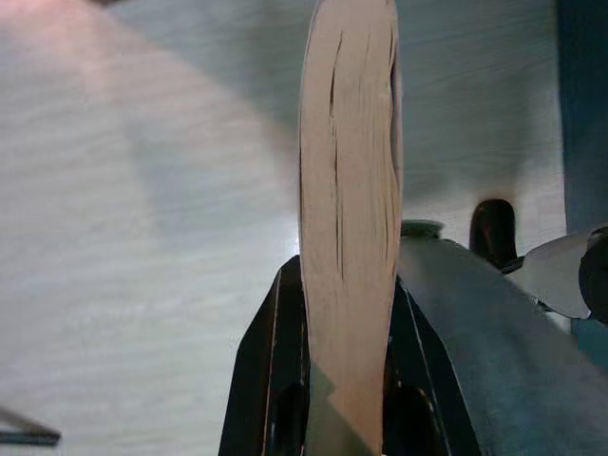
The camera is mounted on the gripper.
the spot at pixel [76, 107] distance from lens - 61.8 centimetres
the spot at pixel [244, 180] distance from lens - 61.4 centimetres
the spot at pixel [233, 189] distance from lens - 61.6 centimetres
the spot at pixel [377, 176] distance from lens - 6.9 centimetres
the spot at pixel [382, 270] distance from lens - 6.8 centimetres
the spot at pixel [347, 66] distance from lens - 7.0 centimetres
